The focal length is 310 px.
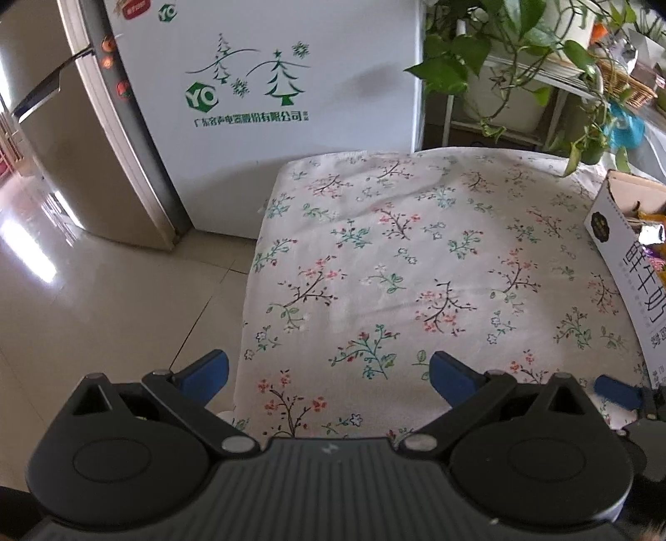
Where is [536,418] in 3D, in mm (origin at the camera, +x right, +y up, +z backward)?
(52, -35, -60)

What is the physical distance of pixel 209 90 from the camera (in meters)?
0.406

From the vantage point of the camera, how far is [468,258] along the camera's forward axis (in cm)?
28.6

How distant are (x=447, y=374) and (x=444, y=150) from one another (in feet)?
1.328

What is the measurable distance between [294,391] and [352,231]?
0.577 ft

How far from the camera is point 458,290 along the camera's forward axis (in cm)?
26.3

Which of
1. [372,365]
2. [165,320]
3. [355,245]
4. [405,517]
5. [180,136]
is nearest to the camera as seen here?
[405,517]

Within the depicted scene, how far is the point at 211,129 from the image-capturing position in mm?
474

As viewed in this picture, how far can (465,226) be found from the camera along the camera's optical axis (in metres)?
0.315

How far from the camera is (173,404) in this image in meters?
0.071

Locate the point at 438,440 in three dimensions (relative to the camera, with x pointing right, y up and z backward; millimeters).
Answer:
(25, -36, -60)

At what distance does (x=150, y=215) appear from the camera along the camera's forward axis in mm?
635

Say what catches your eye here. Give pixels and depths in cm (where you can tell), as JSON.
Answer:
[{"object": "white fridge", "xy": [258, 104], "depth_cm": 41.3}, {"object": "box", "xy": [624, 266]}]

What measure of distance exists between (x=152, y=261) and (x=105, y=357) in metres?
0.289

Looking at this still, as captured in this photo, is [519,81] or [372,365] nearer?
[372,365]

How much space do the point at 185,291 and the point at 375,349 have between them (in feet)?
1.872

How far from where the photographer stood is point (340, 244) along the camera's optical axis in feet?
1.027

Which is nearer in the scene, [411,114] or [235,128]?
[411,114]
